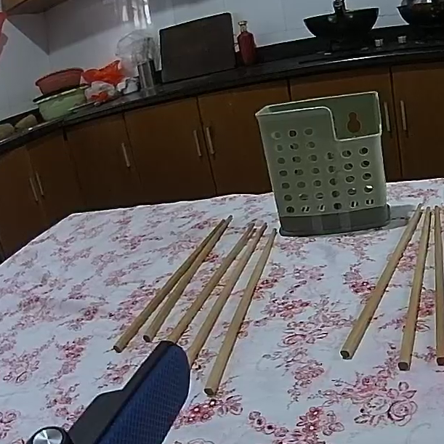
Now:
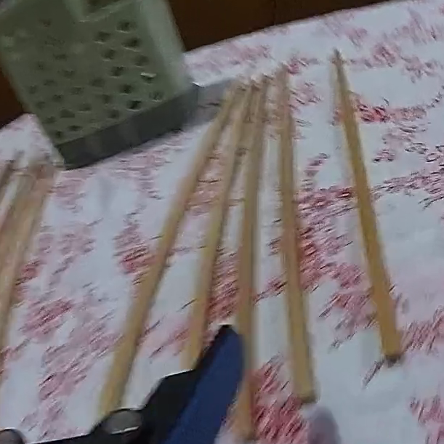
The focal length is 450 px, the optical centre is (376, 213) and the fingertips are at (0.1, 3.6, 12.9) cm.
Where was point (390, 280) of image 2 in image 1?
out of view
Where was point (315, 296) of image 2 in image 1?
out of view
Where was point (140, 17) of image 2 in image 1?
[374, 149]
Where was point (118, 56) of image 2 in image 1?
[353, 169]
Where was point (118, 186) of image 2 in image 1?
[338, 250]
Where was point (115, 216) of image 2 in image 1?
[340, 264]
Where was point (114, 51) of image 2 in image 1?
[351, 165]
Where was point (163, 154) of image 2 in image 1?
[369, 239]
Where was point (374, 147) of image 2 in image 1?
out of view
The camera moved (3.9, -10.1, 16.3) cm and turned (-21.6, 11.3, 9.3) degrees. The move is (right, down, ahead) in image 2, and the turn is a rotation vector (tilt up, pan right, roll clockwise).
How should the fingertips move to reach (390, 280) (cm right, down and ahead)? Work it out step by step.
Match in image 1: out of view, so can't triangulate
Depth ≈ 18.9 cm
Right of the camera = (x - centre x) × depth / focal length = (390 - 376) × 18.9 / 450 = 0.6 cm
Down from the camera = (y - centre y) × depth / focal length = (280 - 213) × 18.9 / 450 = 2.8 cm
Offset = (right, down, depth) - fingertips = (0.6, 2.8, 18.9) - (0.1, 3.6, 12.9) = (0.5, -0.8, 6.0) cm
Between the fingers? no
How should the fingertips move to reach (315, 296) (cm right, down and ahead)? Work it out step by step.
Match in image 1: out of view, so can't triangulate
Depth ≈ 18.9 cm
Right of the camera = (x - centre x) × depth / focal length = (315 - 376) × 18.9 / 450 = -2.6 cm
Down from the camera = (y - centre y) × depth / focal length = (296 - 213) × 18.9 / 450 = 3.5 cm
Offset = (right, down, depth) - fingertips = (-2.6, 3.5, 18.9) - (0.1, 3.6, 12.9) = (-2.7, -0.1, 6.0) cm
Between the fingers? no
